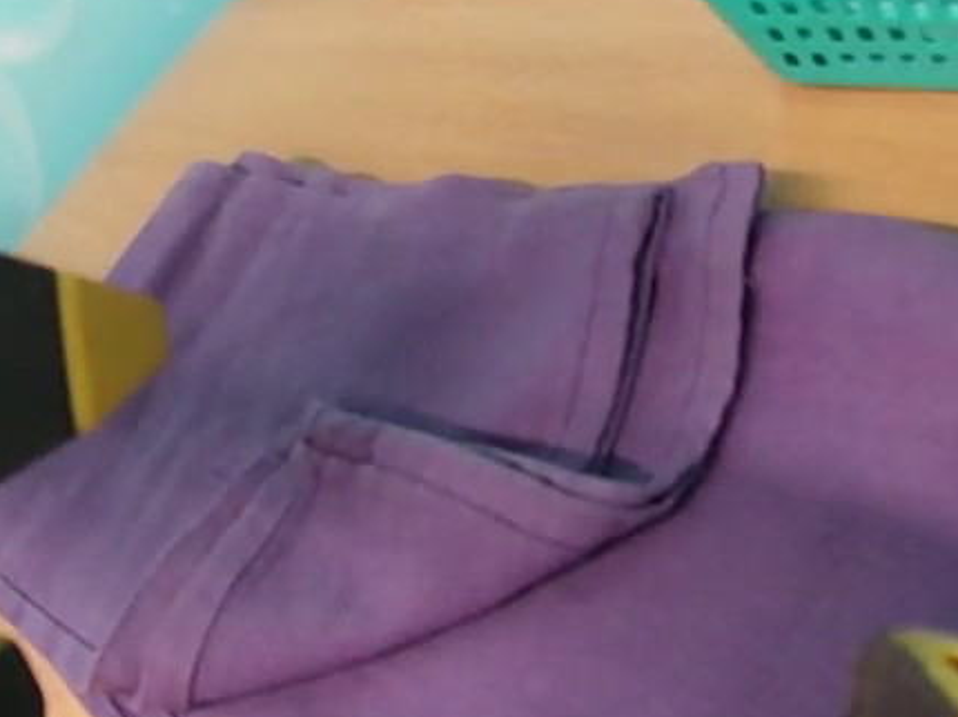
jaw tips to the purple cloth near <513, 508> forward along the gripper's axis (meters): 0.12
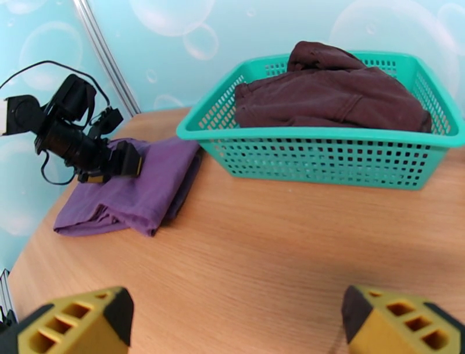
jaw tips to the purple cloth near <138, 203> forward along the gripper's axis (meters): 0.23
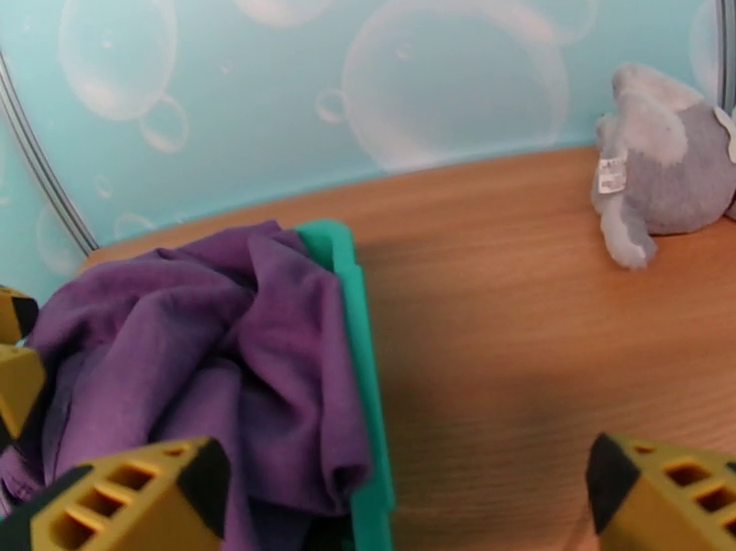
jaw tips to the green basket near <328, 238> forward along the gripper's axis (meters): 0.19
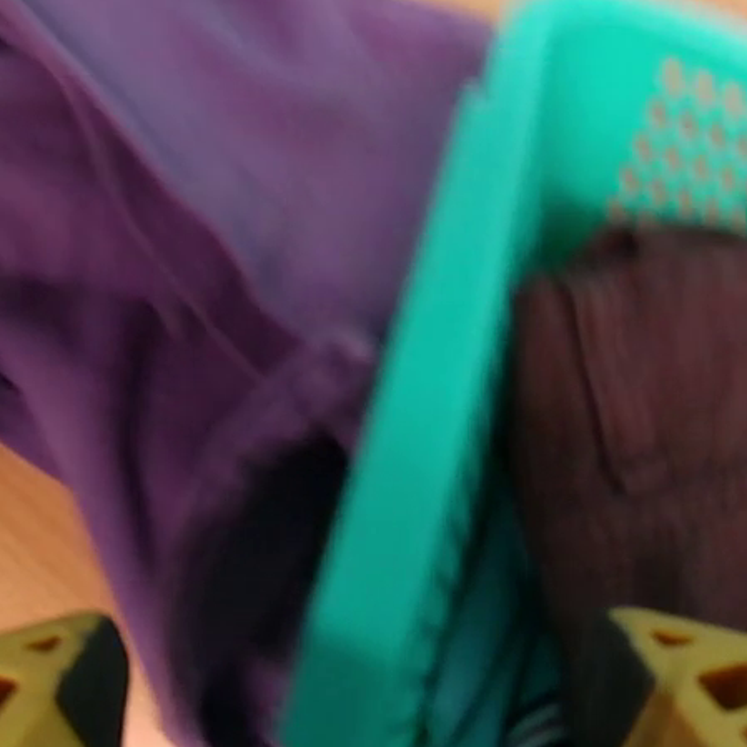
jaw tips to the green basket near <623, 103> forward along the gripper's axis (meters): 0.14
